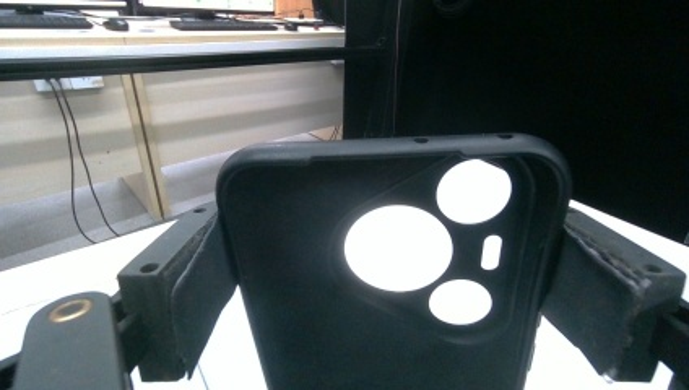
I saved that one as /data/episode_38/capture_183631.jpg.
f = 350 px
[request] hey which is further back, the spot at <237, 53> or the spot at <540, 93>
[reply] spot at <540, 93>
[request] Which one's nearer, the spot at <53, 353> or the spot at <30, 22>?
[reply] spot at <53, 353>
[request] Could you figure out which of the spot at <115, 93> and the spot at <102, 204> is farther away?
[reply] spot at <102, 204>
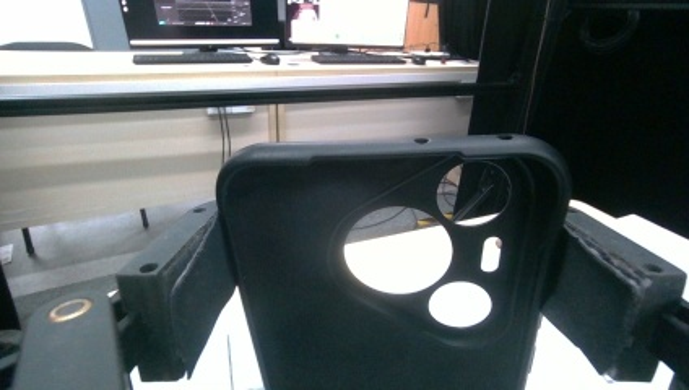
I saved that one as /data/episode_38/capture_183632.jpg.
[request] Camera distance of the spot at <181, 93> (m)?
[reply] 0.90
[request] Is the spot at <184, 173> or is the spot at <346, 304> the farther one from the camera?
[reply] spot at <184, 173>
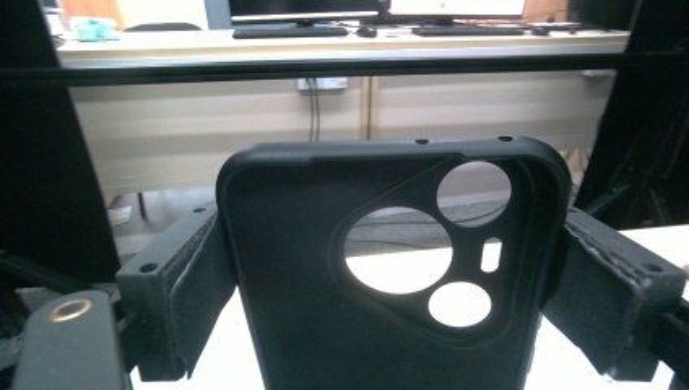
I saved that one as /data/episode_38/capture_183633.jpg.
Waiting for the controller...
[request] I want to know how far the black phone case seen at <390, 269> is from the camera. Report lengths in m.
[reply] 0.35
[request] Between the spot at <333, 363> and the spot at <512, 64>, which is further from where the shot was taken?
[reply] spot at <512, 64>
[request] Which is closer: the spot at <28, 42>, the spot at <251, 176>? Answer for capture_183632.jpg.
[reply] spot at <251, 176>
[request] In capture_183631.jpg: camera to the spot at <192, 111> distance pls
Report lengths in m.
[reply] 1.44
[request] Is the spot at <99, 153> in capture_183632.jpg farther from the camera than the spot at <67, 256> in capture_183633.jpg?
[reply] yes
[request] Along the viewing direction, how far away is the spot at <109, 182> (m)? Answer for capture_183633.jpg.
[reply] 1.28
